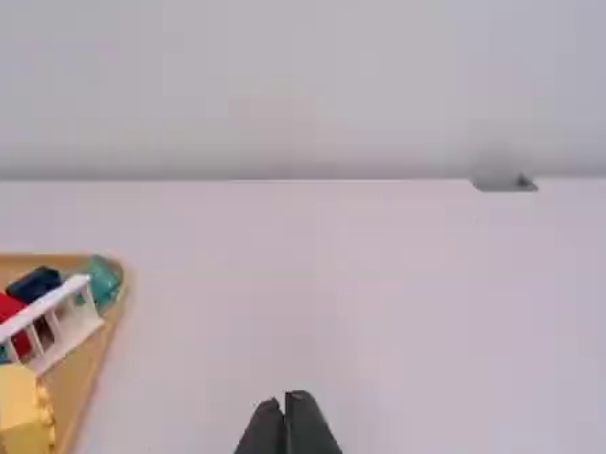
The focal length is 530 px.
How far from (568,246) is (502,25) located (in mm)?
226

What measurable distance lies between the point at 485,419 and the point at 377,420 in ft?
0.214

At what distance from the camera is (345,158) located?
593 millimetres

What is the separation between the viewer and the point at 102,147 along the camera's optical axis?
22.28 inches

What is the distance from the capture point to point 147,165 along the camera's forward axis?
1.903ft

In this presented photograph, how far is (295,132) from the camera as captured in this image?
22.55 inches

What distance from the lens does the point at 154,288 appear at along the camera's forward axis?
0.409m

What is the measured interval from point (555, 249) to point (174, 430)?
35.3 cm

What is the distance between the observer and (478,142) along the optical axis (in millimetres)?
592

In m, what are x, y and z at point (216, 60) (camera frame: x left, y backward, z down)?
(0.086, -0.527, -0.166)

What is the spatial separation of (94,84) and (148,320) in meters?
0.278

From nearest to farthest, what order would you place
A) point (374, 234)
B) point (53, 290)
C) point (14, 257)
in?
point (53, 290)
point (14, 257)
point (374, 234)

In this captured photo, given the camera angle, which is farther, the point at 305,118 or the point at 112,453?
the point at 305,118

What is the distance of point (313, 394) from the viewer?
328 mm

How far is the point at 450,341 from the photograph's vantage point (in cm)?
37.1

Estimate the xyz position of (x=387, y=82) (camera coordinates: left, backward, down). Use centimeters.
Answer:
(-8.7, -55.1, -14.9)

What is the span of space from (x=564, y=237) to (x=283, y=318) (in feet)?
0.906

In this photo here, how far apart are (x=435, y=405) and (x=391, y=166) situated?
1.079ft

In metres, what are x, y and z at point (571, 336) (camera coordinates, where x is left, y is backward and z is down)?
(-0.189, -0.378, 0.077)

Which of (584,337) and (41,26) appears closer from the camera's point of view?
(584,337)

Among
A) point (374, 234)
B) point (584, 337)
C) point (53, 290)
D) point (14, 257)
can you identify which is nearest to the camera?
point (53, 290)

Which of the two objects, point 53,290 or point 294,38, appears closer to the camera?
point 53,290

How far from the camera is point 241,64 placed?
1.740ft
